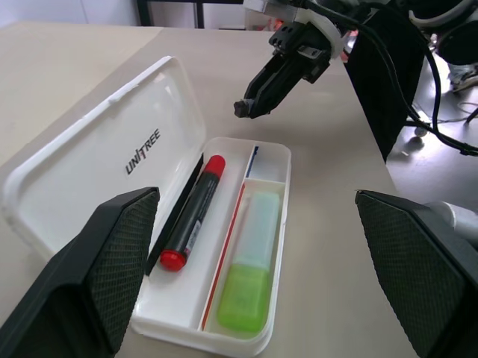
> the red marker at column 173, row 257, width
In centimetres, please.
1.7 cm.
> What's the depth of the green marker at column 246, row 292 in this frame (centimetres)?
18.3 cm.
> Can you tell how far the red marker at column 173, row 257 is from the camera (centimetres)?
19.5 cm.
